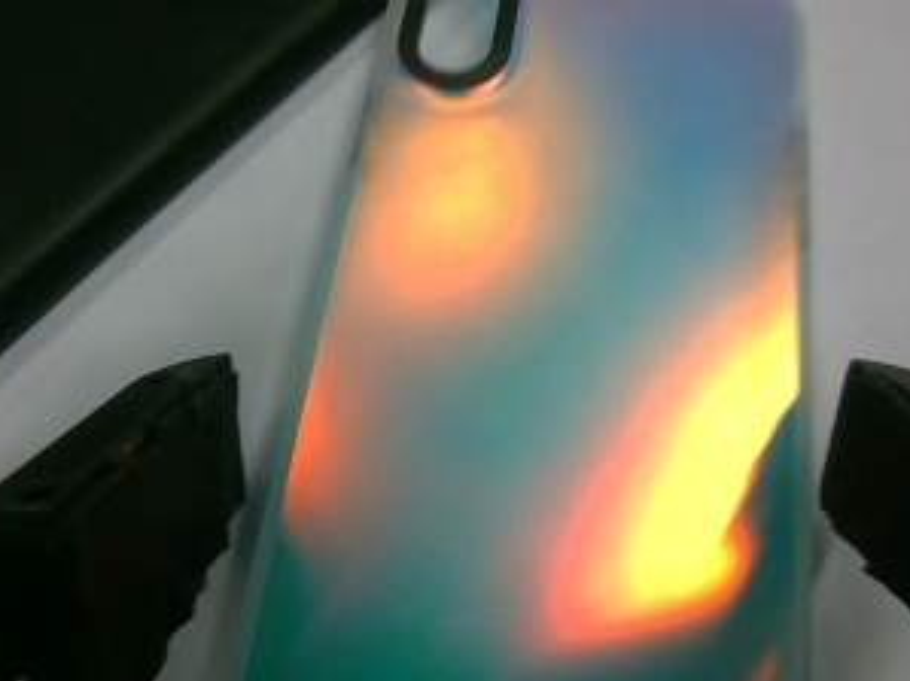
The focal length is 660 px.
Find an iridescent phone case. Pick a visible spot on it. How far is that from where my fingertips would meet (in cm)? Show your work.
Where the fingertips would meet: pixel (528, 409), depth ≈ 11.4 cm
Iridescent phone case: pixel (543, 396), depth ≈ 10.4 cm
Ahead = object depth - fingertip depth = 10.4 - 11.4 = -1.0 cm
Right of the fingertips ≈ 0.2 cm
Down from the fingertips ≈ -0.3 cm
Total distance = sqrt(ahead^2 + right^2 + down^2) = sqrt((-1.0)^2 + 0.2^2 + (-0.3)^2) = 1.1 cm
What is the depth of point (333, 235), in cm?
11.2
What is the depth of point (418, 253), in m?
0.110
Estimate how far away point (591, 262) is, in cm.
11.1
